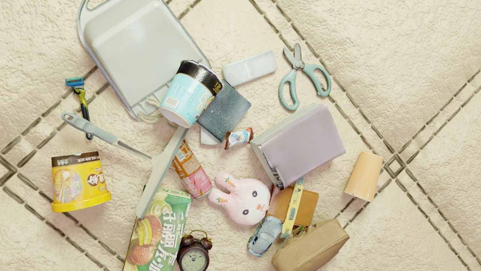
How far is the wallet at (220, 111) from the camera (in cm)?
82.2
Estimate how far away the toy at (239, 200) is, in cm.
86.7
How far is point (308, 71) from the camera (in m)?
0.871
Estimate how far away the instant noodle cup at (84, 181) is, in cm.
74.8
